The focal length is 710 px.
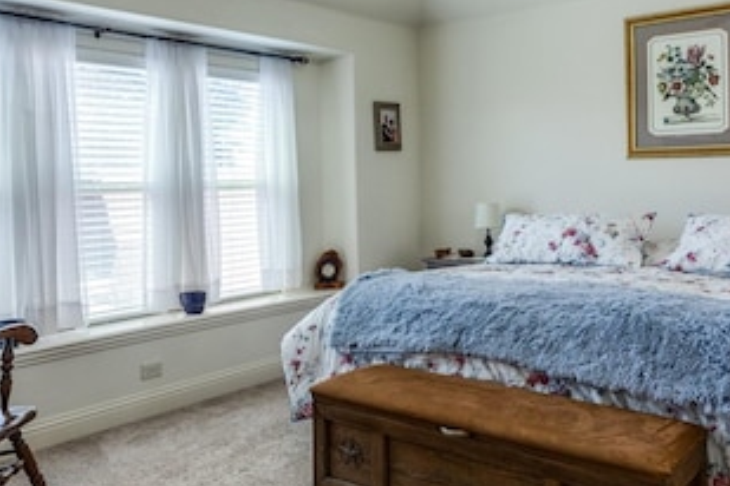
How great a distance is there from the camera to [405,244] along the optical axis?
513cm

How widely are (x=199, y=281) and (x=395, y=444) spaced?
2.04 m

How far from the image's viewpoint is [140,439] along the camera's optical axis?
336cm

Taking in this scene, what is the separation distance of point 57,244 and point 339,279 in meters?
1.93

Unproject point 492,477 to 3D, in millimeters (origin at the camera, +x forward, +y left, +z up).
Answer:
(2167, -371, -677)

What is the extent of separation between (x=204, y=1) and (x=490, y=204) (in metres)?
2.19

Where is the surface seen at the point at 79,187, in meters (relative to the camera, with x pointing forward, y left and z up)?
(3.59, 1.46, 0.29)

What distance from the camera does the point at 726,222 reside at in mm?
3582

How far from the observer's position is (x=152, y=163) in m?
3.87

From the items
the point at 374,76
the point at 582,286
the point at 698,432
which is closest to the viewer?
the point at 698,432

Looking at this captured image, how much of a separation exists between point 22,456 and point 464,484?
1.55 metres

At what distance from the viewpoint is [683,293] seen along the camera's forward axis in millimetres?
2788

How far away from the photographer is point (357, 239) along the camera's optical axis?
15.5ft

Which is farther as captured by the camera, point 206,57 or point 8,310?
point 206,57

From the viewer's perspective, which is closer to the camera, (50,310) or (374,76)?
(50,310)

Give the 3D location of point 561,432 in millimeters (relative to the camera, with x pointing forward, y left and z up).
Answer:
(2071, -548, -524)

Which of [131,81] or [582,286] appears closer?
[582,286]

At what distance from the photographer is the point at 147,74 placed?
3829mm

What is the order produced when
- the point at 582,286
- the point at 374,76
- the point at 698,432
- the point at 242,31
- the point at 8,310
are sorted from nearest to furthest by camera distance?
the point at 698,432
the point at 582,286
the point at 8,310
the point at 242,31
the point at 374,76

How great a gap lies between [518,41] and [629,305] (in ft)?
8.91

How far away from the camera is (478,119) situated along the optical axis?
16.1 feet

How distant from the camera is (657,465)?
1.85m

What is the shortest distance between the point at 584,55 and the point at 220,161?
7.70 feet
